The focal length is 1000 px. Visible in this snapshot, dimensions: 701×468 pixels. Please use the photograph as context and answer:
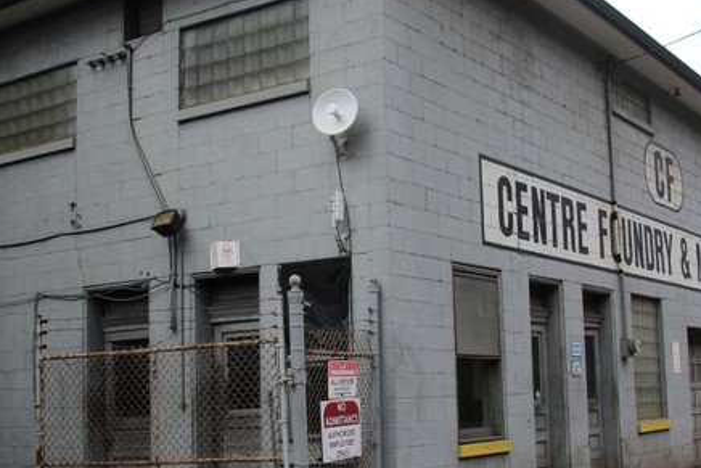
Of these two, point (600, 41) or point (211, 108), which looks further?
point (600, 41)

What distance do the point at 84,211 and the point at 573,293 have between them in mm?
5915

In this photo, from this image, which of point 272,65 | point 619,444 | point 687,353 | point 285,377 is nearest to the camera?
point 285,377

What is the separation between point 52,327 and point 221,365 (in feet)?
9.28

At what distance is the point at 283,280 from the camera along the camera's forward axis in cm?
998

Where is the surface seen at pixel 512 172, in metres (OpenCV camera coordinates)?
(1.85, -0.70, 11.28)

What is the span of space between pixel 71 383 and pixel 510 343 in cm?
505

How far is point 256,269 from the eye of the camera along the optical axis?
10194 millimetres

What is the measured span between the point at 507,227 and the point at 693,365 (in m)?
6.75

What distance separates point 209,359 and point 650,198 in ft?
24.7

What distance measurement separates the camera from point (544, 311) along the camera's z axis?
39.1 ft

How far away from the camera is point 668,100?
52.3 ft

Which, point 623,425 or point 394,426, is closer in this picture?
point 394,426

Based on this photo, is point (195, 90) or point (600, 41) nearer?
point (195, 90)

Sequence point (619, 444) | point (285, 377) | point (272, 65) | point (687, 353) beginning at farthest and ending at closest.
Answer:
point (687, 353) → point (619, 444) → point (272, 65) → point (285, 377)

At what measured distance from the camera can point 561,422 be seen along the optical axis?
1164 cm

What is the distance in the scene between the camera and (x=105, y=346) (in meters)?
11.8

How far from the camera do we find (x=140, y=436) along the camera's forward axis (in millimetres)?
11117

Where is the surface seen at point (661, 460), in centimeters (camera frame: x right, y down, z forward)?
(445, 324, 1387)

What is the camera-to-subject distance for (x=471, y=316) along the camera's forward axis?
407 inches

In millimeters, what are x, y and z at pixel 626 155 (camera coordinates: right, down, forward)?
(3979, -1141, 14134)

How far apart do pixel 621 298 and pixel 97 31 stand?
294 inches

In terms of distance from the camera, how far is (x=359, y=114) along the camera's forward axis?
9.55m
